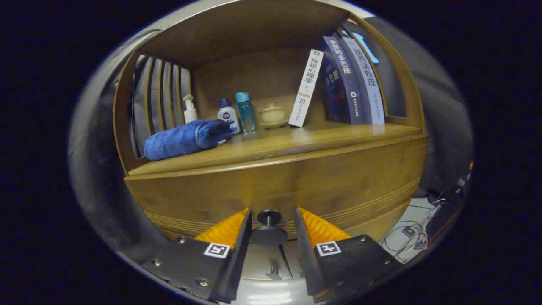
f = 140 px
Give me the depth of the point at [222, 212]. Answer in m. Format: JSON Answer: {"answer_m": 0.143}
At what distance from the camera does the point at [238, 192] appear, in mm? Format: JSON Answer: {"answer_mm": 135}
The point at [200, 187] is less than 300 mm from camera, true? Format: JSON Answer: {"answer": true}
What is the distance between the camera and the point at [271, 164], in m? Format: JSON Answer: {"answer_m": 0.127}
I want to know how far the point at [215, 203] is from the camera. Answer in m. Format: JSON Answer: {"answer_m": 0.140}
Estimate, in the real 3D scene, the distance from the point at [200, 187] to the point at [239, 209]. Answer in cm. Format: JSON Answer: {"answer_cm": 5.2}
